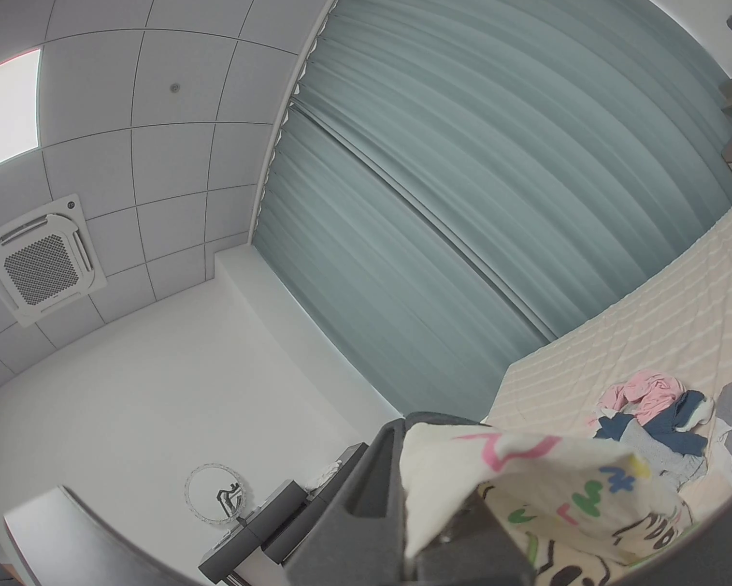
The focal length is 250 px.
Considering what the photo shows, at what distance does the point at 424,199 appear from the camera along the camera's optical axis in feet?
4.490

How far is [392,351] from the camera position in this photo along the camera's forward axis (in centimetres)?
199.9

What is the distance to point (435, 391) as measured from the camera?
6.187 ft

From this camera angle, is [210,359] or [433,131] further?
[210,359]

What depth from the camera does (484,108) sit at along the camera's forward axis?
972 millimetres

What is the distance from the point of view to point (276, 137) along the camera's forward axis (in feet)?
6.372

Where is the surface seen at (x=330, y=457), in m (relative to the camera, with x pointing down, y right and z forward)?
(1.517, -0.363, 2.086)

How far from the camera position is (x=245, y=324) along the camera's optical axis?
256.7 centimetres

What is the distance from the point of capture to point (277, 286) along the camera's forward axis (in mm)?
2606

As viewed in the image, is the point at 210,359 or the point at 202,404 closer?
the point at 202,404

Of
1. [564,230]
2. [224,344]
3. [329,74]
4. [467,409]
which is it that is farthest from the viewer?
[224,344]

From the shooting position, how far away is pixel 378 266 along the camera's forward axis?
1776 mm

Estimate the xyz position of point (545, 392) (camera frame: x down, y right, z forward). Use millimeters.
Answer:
(400, 699, 794)

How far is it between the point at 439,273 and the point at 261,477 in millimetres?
2176

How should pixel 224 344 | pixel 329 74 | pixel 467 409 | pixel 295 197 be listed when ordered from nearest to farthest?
pixel 329 74
pixel 467 409
pixel 295 197
pixel 224 344

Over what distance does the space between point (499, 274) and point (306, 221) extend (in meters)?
1.574

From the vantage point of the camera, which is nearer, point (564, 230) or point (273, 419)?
point (564, 230)

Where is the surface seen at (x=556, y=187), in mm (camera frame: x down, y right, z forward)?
(-501, 882, 915)

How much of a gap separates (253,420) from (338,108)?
2588 mm

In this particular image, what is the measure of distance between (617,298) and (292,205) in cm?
241.9

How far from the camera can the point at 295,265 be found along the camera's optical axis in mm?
2398

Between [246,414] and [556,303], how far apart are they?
99.86 inches

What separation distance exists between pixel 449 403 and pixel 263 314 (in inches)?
73.26
